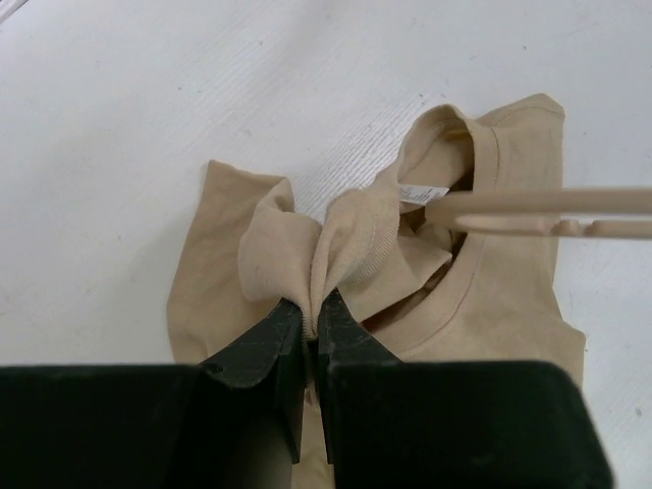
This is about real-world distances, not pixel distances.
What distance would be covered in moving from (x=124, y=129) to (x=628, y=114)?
418 millimetres

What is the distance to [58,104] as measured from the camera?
317 mm

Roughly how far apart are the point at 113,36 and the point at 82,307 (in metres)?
0.222

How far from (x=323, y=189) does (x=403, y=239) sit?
0.288 feet

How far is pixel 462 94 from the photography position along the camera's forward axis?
330mm

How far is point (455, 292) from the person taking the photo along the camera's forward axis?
0.793 feet

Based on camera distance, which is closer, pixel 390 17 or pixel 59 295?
pixel 59 295

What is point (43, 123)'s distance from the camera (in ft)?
1.032

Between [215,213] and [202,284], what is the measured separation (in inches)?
2.18

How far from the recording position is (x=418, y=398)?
0.105 ft

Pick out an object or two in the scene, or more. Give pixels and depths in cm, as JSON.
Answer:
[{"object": "ribbed collar", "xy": [367, 255], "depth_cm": 15.3}, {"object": "limp t-shirt", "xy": [509, 294], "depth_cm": 26.0}]

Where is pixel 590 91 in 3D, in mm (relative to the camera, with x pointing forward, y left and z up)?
(336, -223, 135)

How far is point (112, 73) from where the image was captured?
1.056 feet

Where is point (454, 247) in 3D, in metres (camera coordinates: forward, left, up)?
(0.259, -0.082, 0.002)

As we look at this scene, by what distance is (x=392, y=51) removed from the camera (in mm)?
333

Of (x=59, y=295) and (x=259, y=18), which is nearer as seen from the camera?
(x=59, y=295)

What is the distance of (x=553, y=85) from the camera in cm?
33.5

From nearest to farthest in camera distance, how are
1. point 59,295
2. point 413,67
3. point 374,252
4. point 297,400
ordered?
point 297,400
point 374,252
point 59,295
point 413,67
